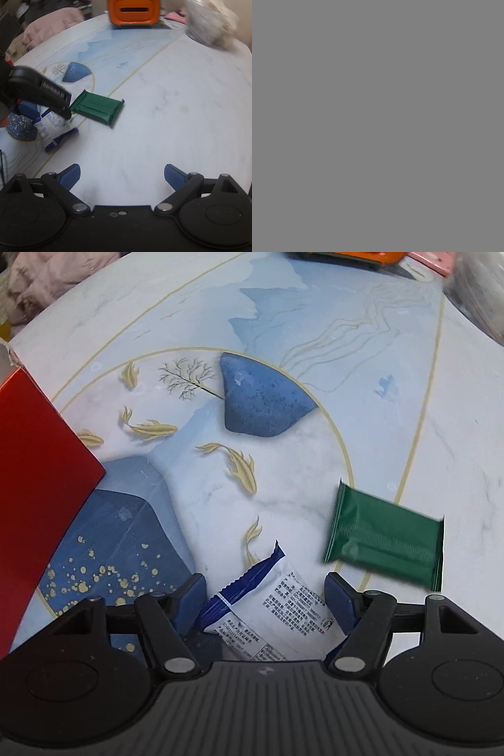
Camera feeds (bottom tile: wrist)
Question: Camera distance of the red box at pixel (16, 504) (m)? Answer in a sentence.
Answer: It's 0.116 meters away.

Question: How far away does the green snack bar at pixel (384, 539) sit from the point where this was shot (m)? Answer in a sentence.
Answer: I'd say 0.169 meters.

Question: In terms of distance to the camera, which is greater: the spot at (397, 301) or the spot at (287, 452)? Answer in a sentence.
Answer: The spot at (397, 301), it's more distant.

